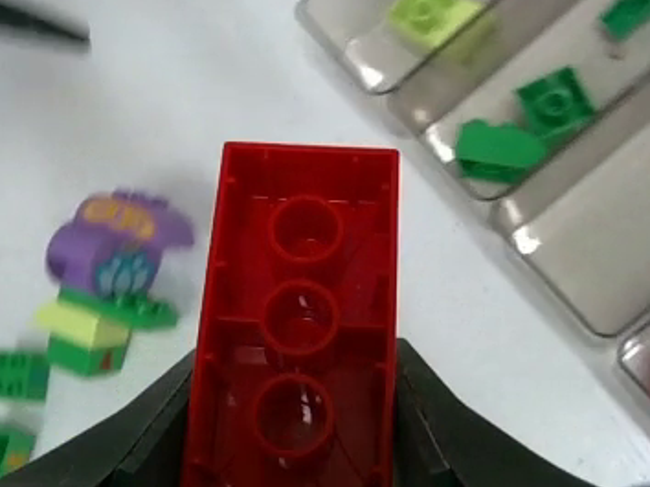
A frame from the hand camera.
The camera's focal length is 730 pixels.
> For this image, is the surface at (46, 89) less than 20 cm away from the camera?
no
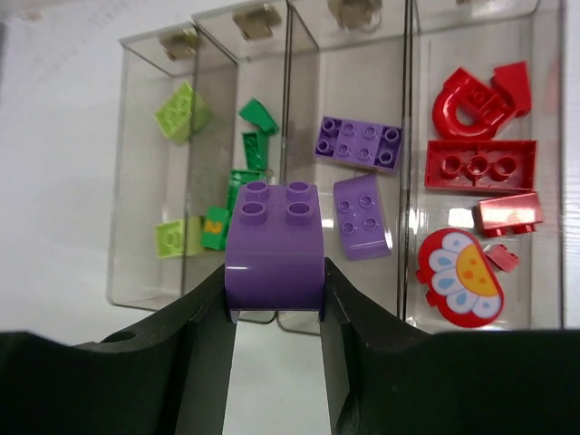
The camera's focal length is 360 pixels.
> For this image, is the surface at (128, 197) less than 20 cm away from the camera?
no
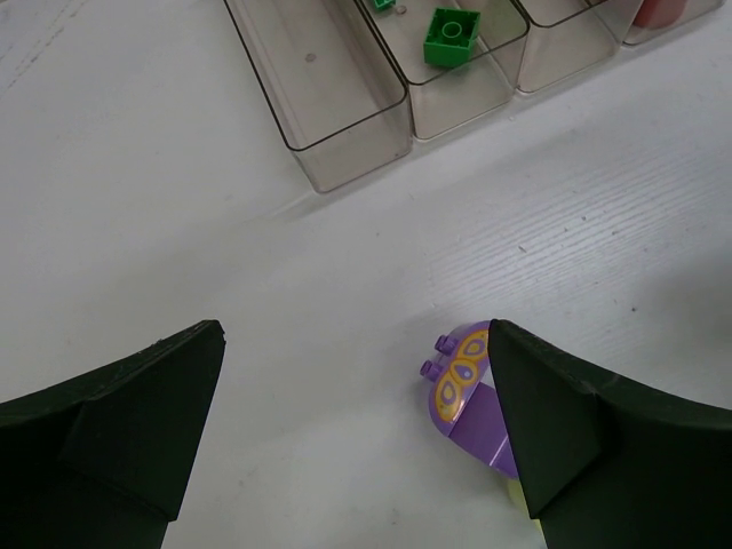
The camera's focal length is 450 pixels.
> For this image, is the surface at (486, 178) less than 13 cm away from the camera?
no
